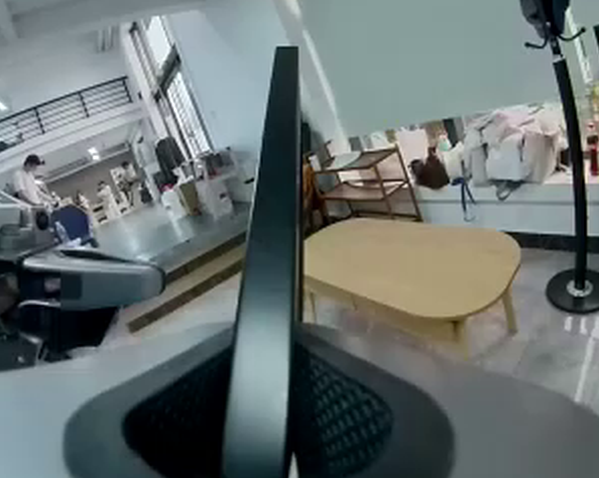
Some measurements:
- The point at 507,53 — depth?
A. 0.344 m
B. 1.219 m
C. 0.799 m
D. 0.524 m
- B. 1.219 m
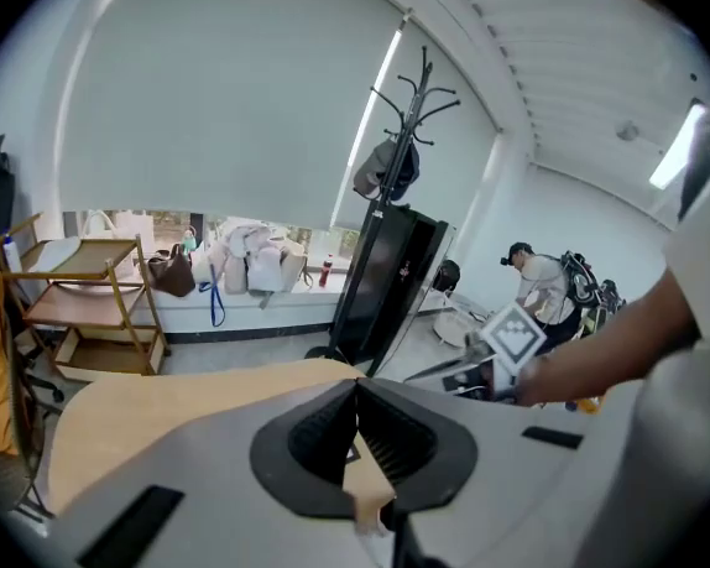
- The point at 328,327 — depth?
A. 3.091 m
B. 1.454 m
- B. 1.454 m
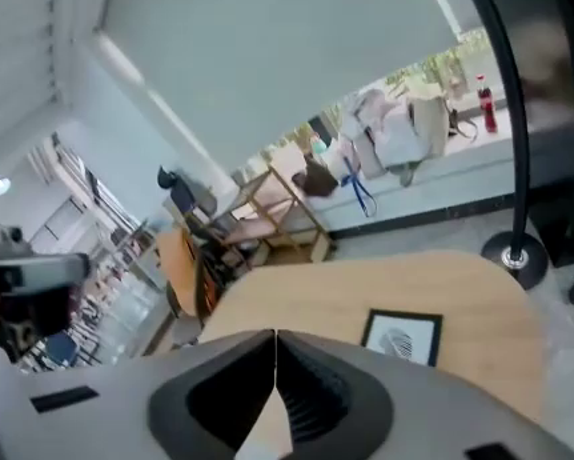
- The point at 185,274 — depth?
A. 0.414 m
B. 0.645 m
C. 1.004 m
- C. 1.004 m
